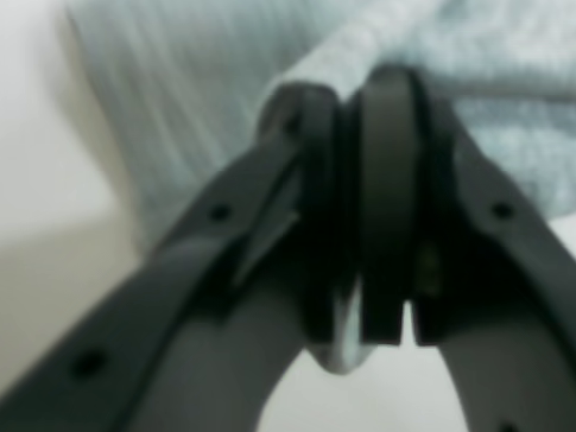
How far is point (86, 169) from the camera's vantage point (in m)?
0.297

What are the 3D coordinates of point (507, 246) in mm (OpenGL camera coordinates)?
(27, -4, -76)

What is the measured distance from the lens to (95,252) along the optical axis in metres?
0.292

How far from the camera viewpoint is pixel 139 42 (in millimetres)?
296

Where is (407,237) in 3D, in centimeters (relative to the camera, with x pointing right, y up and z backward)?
(1.8, -0.3, -9.5)

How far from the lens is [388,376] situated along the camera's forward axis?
26.2 cm

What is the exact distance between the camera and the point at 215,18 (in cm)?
29.0

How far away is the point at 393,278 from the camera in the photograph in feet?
0.321

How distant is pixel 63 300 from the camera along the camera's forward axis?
29.3 cm

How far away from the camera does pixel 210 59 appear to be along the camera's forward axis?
28.9 centimetres

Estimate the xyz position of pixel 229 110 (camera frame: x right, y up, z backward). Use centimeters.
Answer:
(-2.5, 4.7, -28.5)

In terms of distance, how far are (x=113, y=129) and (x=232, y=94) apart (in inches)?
2.16

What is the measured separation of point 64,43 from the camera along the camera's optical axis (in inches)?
11.96
